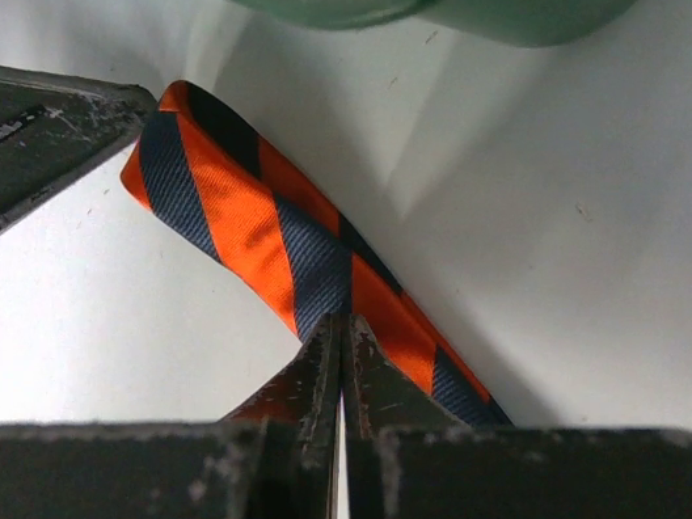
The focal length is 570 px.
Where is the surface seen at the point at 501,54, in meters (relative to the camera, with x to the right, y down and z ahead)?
(0.037, -0.048, 0.132)

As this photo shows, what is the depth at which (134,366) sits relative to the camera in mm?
233

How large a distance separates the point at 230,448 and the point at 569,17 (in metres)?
0.096

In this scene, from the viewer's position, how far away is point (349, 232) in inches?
6.25

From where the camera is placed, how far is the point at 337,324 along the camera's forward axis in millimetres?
133

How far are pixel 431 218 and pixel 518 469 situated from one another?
11.9 cm

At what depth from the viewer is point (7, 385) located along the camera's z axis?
0.990ft

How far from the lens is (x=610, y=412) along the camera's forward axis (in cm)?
13.1

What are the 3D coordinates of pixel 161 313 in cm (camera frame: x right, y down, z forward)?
(-7.1, 2.1, 21.8)

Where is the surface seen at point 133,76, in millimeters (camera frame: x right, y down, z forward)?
(-79, -68, 207)

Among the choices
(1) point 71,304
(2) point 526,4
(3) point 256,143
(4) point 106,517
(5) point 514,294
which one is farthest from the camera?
(1) point 71,304

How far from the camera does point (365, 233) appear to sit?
6.33 inches

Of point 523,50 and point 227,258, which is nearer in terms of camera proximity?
point 523,50

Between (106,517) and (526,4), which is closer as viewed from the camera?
(106,517)

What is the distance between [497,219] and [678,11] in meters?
0.056

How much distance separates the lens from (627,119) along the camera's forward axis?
12.0cm

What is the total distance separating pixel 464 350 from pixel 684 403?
0.051m

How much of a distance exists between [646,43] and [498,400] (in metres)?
0.089

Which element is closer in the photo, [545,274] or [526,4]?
[526,4]

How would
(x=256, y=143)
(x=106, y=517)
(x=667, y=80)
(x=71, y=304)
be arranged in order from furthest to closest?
1. (x=71, y=304)
2. (x=256, y=143)
3. (x=667, y=80)
4. (x=106, y=517)

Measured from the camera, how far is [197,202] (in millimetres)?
158

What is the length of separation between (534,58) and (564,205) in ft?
0.112

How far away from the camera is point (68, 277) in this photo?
0.826 ft
